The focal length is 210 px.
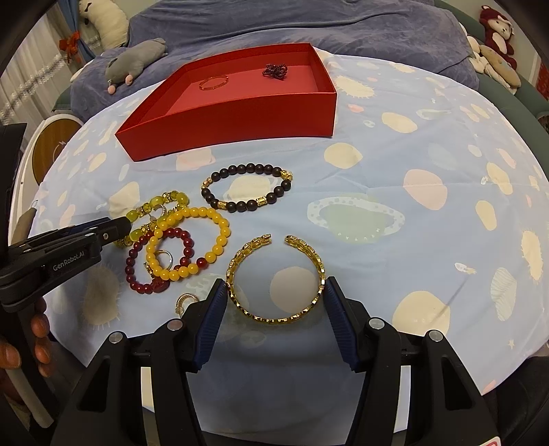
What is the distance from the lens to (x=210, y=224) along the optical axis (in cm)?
15.7

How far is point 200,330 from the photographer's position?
0.08m

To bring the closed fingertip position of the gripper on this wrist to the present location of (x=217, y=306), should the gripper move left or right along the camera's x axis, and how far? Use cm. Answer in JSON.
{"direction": "left", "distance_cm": 3.0}

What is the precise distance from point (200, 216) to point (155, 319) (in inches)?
3.45

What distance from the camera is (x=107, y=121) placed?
13.42 inches

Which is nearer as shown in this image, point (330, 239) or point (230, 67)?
point (330, 239)

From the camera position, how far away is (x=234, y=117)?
17.3cm

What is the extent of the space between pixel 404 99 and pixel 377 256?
25.8cm

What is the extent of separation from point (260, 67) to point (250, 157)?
26.1 centimetres

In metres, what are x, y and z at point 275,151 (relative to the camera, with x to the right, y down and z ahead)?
(0.000, -0.073, 0.186)

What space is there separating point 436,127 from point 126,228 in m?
0.37

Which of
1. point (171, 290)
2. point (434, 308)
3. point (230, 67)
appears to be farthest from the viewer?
point (230, 67)

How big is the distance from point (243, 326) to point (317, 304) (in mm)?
47

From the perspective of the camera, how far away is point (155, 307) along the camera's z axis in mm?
131

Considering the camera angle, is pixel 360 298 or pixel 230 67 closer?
pixel 360 298

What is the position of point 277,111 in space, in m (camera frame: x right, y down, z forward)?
(0.002, -0.105, 0.167)

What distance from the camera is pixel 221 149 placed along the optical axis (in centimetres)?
19.8

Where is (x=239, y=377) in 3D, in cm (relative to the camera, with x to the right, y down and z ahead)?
(-2.2, 8.8, 10.5)

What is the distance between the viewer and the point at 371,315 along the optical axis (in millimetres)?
113

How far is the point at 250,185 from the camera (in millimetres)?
171

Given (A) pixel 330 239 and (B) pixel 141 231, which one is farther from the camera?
(B) pixel 141 231

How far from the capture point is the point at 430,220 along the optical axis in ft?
0.45

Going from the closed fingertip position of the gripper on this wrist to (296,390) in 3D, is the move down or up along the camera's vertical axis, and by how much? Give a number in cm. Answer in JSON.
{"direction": "down", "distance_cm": 5.6}

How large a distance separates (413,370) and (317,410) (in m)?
0.07

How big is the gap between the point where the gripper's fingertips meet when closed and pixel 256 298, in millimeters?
14

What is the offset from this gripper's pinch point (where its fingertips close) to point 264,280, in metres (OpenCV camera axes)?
(-0.008, -0.005, 0.004)

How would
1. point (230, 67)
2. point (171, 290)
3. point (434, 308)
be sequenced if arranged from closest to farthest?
point (434, 308)
point (171, 290)
point (230, 67)
